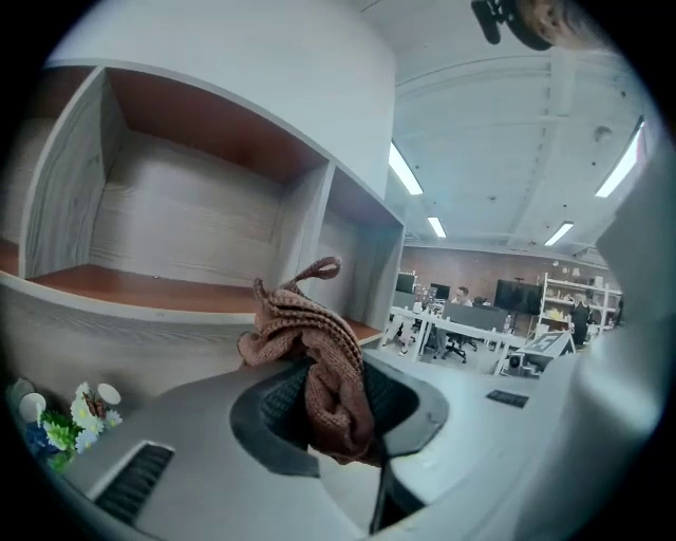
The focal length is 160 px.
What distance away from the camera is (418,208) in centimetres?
322.9

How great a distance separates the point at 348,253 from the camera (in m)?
0.436

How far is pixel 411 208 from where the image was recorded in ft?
10.849

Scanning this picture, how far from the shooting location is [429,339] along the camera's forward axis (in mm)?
2356

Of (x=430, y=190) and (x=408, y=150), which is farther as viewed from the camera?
(x=430, y=190)

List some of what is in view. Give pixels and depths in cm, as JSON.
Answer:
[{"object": "cloth", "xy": [317, 359], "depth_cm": 8.5}]

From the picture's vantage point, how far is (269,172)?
0.237 metres

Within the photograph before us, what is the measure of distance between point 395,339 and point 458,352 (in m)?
1.264

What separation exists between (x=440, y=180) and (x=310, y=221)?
297.9 centimetres

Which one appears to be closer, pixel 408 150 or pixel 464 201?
pixel 408 150

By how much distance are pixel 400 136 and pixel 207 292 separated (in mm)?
2435

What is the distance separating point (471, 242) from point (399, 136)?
3807 mm

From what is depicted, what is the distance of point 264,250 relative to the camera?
0.910 ft

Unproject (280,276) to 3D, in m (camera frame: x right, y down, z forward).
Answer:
(-0.086, 0.008, 0.227)

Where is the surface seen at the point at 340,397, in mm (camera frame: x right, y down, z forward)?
(1, 76, 80)

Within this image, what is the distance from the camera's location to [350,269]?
45.0 cm

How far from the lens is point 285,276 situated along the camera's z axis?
21.6 cm

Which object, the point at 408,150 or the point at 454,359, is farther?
the point at 454,359
